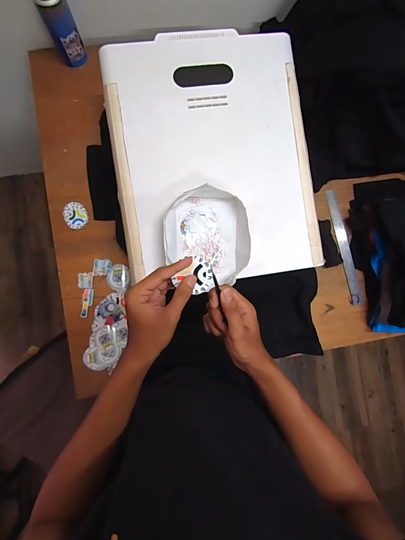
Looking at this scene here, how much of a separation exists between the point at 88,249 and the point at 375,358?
164.0 cm

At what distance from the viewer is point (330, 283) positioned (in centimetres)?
74.2

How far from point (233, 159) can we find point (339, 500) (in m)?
0.578

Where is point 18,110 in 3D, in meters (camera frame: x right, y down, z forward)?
(-1.097, -0.948, 1.620)

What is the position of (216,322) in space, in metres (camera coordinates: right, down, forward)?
(0.020, 0.077, 0.398)

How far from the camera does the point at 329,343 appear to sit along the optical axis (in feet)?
2.430

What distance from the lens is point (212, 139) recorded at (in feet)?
1.847

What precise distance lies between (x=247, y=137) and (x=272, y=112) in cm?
7.8

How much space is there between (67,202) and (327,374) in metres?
1.539

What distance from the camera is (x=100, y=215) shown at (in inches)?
27.22

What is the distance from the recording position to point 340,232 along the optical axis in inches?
29.55

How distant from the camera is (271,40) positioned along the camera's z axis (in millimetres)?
575

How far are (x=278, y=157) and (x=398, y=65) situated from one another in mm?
262

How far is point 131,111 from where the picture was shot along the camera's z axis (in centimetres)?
54.5

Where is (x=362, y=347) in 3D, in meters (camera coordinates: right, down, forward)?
(0.911, 0.442, 1.544)

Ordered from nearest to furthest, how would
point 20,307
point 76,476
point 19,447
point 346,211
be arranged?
point 76,476 → point 346,211 → point 19,447 → point 20,307

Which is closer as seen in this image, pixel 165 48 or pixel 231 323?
pixel 231 323

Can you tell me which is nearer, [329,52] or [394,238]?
[329,52]

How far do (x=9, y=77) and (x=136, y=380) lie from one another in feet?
6.450

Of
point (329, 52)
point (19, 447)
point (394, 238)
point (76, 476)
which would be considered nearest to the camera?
point (76, 476)

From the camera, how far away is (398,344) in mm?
1567

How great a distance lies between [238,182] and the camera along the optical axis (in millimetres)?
561

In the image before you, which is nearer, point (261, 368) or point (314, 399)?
point (261, 368)
